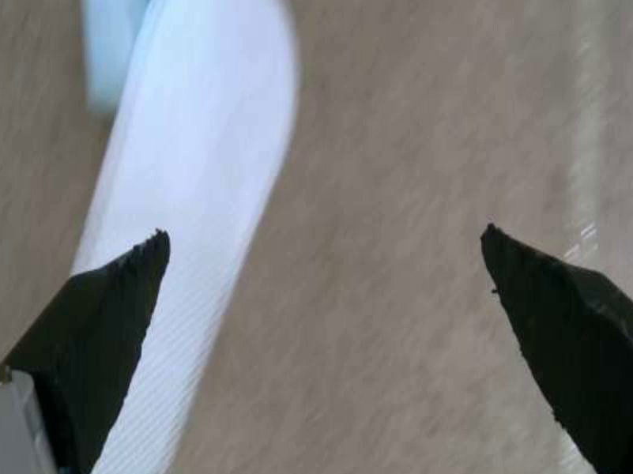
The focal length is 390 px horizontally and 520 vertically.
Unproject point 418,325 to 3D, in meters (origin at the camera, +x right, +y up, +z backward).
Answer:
(0.083, -0.055, -0.317)

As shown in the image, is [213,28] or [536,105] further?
[536,105]

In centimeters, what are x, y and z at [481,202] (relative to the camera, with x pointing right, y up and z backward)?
(14.8, 2.3, -35.3)

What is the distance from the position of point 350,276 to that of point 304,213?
0.168ft

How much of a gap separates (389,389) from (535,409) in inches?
6.28

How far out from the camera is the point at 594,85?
425mm

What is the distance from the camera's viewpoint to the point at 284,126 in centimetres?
26.9

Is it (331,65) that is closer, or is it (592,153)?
(331,65)

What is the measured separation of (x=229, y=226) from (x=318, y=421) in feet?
0.409

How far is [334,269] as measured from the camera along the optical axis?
29.1 cm

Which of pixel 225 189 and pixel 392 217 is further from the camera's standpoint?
pixel 392 217

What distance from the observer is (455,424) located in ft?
1.064

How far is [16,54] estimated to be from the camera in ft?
0.719

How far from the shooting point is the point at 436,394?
0.319 meters

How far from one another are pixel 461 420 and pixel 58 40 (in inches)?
14.26

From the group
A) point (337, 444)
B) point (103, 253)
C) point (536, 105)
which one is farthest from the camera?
point (536, 105)

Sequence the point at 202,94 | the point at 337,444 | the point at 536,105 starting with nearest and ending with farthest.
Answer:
the point at 202,94
the point at 337,444
the point at 536,105

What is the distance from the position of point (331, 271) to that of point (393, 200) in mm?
71

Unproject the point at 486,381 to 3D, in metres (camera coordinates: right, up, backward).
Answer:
(0.148, -0.095, -0.340)

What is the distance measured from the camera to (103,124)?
234 mm

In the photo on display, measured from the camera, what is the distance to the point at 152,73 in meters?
0.218

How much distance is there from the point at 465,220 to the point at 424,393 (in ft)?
0.389

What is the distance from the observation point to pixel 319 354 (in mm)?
281
